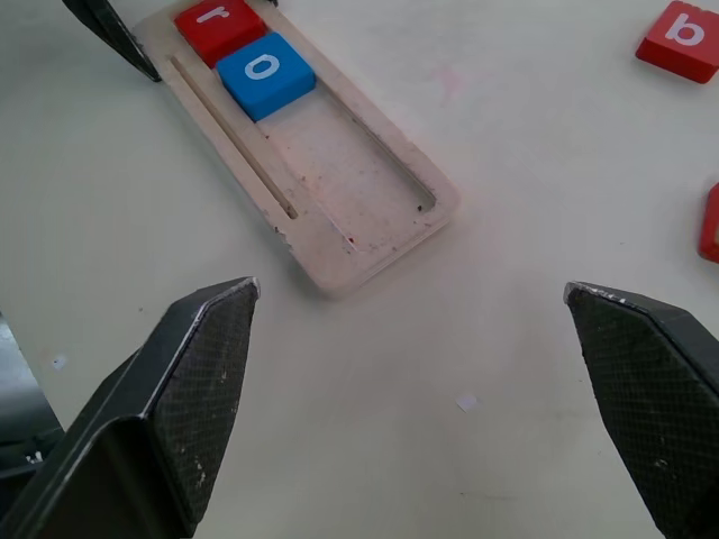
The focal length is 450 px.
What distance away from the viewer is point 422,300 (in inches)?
5.69

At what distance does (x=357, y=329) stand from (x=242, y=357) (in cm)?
5.7

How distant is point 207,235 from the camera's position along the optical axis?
0.160 meters

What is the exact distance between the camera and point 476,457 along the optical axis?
12.0 cm

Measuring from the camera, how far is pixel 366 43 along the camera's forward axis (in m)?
0.199

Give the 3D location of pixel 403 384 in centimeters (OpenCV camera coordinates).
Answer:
(1.5, 3.4, 13.3)

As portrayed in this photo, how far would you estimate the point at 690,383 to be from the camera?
0.062 meters

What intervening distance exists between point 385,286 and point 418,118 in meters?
0.075

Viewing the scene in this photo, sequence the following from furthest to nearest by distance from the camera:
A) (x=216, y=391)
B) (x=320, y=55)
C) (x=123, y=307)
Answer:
(x=320, y=55) > (x=123, y=307) > (x=216, y=391)

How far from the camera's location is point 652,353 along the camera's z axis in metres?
0.070

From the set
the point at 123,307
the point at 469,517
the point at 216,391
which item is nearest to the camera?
the point at 216,391

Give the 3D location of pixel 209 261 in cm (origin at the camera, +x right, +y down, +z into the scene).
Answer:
(-5.1, -0.3, 15.5)

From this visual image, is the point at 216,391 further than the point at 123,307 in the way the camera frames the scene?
No

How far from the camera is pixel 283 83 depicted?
17.8 centimetres

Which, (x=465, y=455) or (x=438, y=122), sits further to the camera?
(x=438, y=122)

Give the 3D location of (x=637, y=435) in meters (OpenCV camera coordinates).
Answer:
(0.047, 0.028, 0.074)

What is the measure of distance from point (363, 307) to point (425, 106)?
3.58 inches

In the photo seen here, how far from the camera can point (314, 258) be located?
151mm

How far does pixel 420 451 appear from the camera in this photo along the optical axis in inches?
4.86

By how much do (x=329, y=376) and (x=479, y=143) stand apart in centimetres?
10.5

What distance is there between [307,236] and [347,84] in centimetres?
7.4

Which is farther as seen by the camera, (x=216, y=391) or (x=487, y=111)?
(x=487, y=111)

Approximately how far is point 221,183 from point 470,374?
0.112 meters
